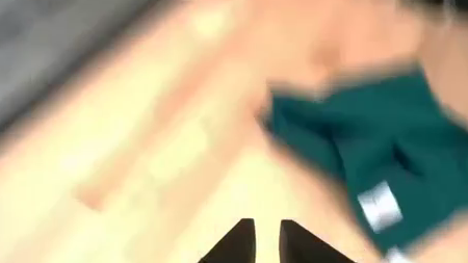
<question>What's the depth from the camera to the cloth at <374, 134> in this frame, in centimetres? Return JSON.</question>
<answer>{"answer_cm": 40.2}</answer>
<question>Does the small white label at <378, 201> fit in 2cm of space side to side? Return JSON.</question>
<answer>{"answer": false}</answer>
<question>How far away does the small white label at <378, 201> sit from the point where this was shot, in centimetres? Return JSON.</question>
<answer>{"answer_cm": 38.7}</answer>
